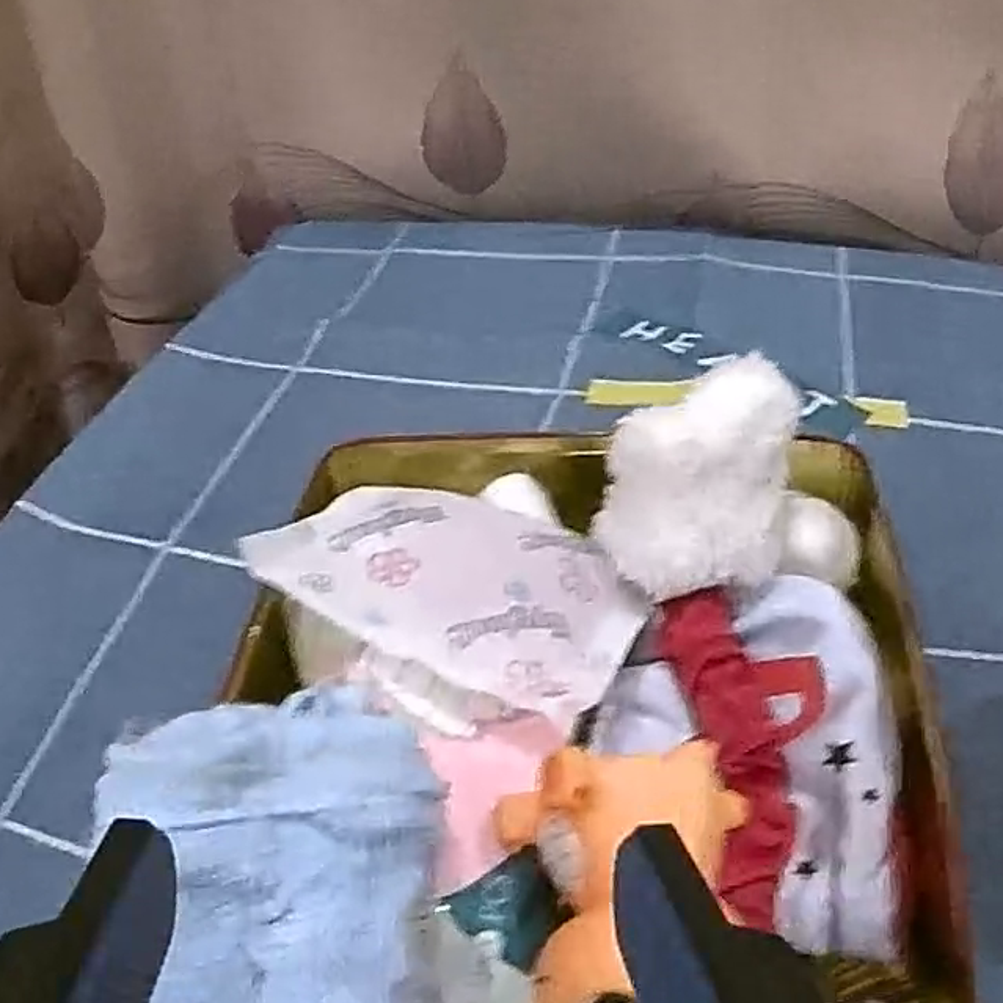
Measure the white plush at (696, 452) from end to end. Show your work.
Real size ≈ 6.0 cm
Edge pixels: (682, 595), (705, 372)
Size in the image = √((705 - 682)² + (595 - 372)²) = 224 px
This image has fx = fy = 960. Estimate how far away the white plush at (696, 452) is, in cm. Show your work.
Depth = focal length · real size / size in the image = 960 · 6.0 / 224 = 25.7 cm
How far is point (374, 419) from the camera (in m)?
0.407
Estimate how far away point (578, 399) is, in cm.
39.7
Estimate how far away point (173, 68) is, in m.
0.505
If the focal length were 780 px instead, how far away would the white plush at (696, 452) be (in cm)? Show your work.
Depth = focal length · real size / size in the image = 780 · 6.0 / 224 = 20.9 cm
